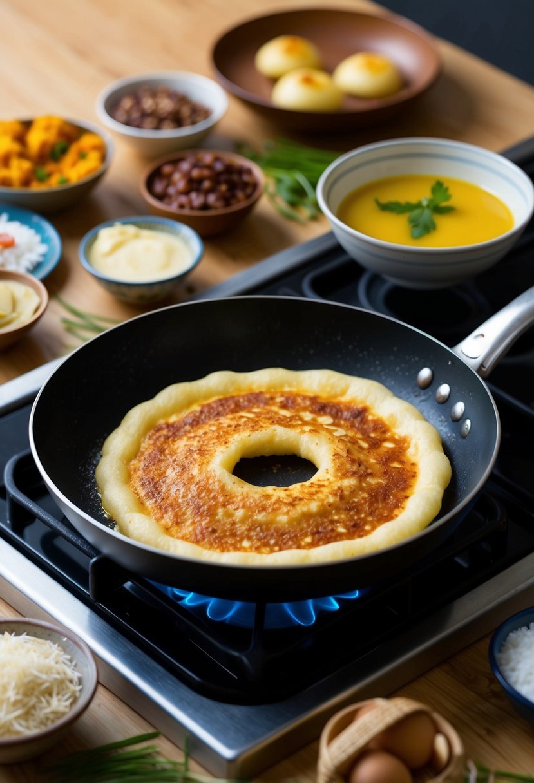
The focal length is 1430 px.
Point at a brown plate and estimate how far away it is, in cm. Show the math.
Position in the image: (332, 49)
Edge pixels: (213, 64), (438, 60)
Apparent span = sqrt((438 - 213)**2 + (64 - 60)**2) = 225 px
Actual span ~ 20.9 cm
Distance from the camera = focal length * actual span / apparent span = 1430 * 20.9 / 225 = 132.8 cm
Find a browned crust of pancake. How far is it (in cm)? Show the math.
Position in the image: (272, 418)
Edge pixels: (97, 471), (448, 465)
Apparent span = sqrt((448 - 97)**2 + (471 - 465)**2) = 351 px
Actual span ~ 22.7 cm
Distance from the camera = focal length * actual span / apparent span = 1430 * 22.7 / 351 = 92.5 cm
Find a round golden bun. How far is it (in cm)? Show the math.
Position in the image: (367, 76)
Edge pixels: (333, 72), (402, 79)
Apparent span = sqrt((402 - 333)**2 + (79 - 72)**2) = 69 px
Actual span ~ 6.1 cm
Distance from the camera = focal length * actual span / apparent span = 1430 * 6.1 / 69 = 126.4 cm
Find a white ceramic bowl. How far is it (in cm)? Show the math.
Position in the image: (170, 136)
Edge pixels: (98, 116), (226, 105)
Apparent span = sqrt((226 - 98)**2 + (116 - 105)**2) = 128 px
Actual span ~ 11.3 cm
Distance from the camera = focal length * actual span / apparent span = 1430 * 11.3 / 128 = 126.2 cm
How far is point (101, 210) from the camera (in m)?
1.207
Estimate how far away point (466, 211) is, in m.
1.105
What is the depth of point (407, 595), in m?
0.892
